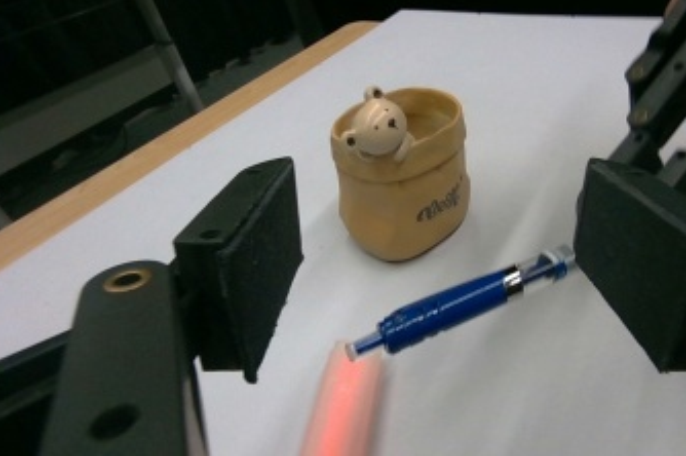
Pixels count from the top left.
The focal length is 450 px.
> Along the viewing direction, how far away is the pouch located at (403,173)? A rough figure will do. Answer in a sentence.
The camera is separated from the pouch located at (403,173) by 24 cm.
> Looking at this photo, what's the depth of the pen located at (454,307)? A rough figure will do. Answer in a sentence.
The distance from the camera to the pen located at (454,307) is 15 cm.
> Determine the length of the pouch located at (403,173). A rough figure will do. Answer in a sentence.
In real life, the pouch located at (403,173) is about 11 cm long.
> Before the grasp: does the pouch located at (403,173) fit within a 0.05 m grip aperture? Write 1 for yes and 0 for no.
0
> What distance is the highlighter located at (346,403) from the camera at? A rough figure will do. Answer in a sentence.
In camera coordinates, the highlighter located at (346,403) has a depth of 20 cm.
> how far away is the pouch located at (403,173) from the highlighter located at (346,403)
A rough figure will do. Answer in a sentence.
The distance from the highlighter located at (346,403) to the pouch located at (403,173) is 12 cm.
